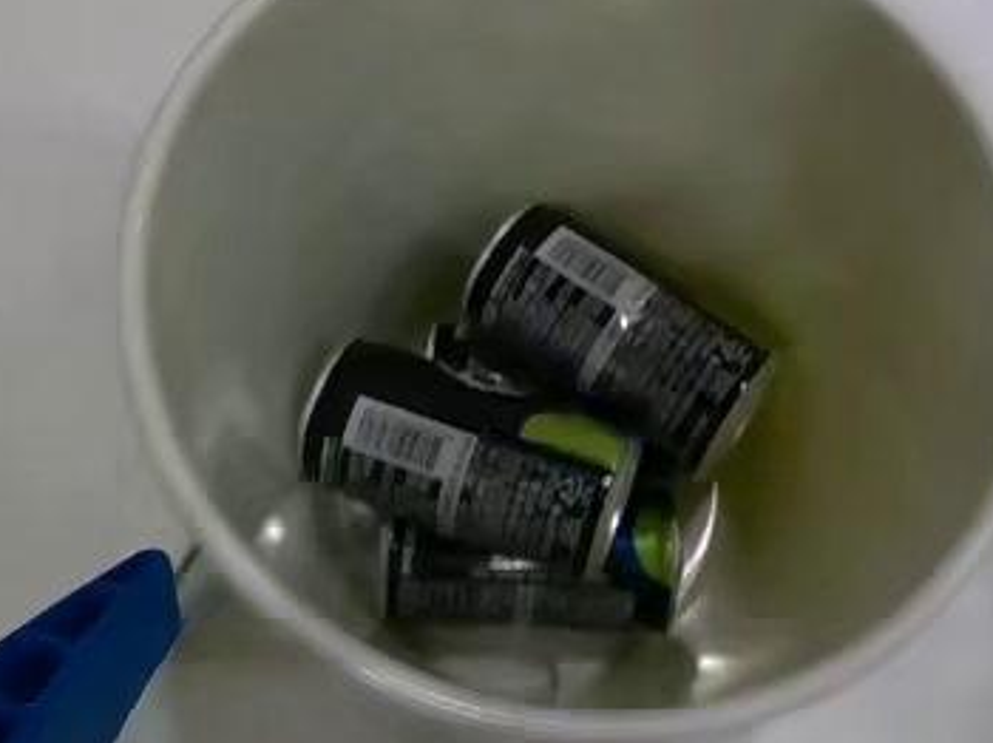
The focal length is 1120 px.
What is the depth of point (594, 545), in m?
0.360
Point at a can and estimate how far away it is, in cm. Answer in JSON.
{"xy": [551, 296], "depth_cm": 38.3}
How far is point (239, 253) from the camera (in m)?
0.293
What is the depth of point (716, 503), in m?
0.446
